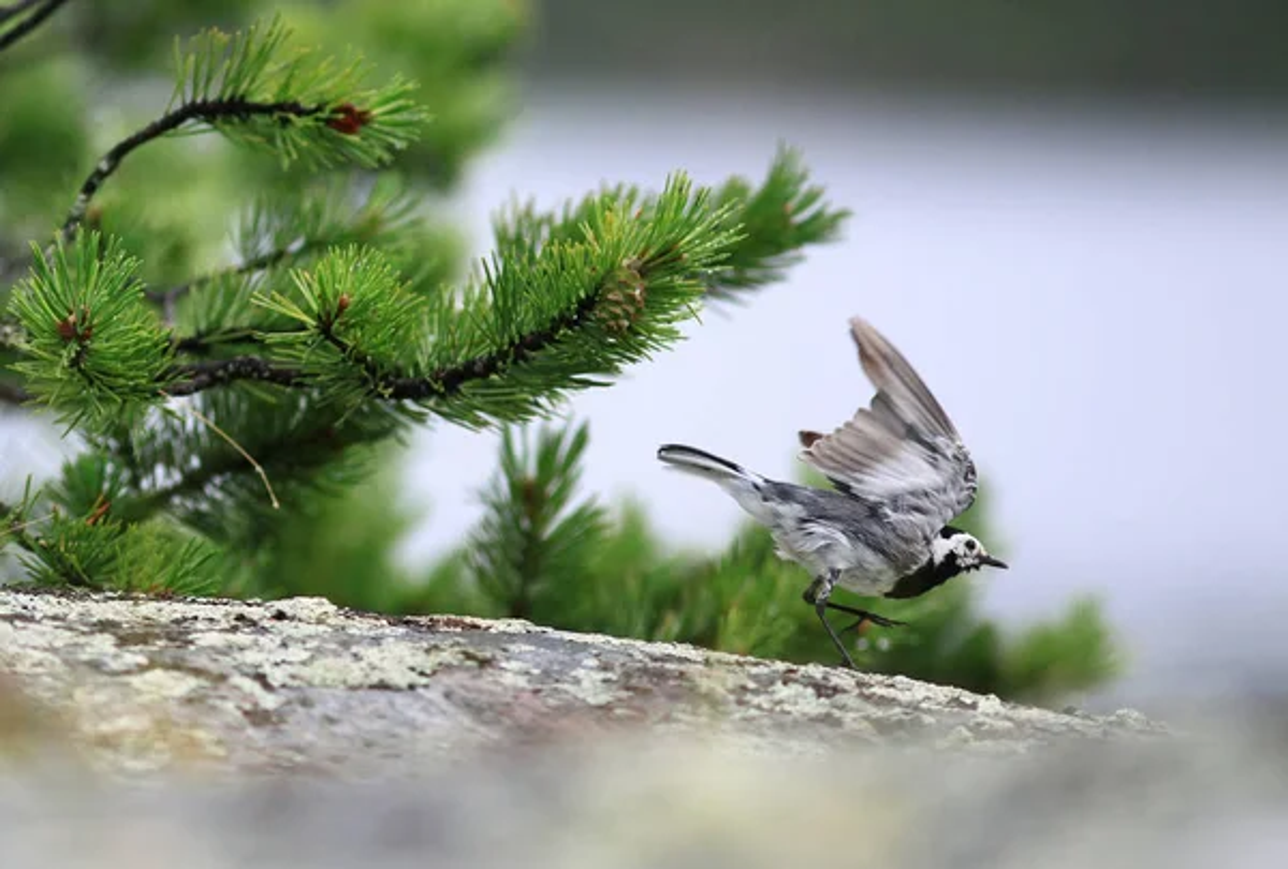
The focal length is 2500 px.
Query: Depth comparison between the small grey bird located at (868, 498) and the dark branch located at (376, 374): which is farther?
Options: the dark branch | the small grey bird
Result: the small grey bird
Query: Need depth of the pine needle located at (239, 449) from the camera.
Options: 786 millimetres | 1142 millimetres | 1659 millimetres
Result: 1142 millimetres
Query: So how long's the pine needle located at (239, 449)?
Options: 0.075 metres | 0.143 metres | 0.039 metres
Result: 0.075 metres
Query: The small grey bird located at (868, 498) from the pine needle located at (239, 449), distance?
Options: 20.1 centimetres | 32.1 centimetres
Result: 32.1 centimetres
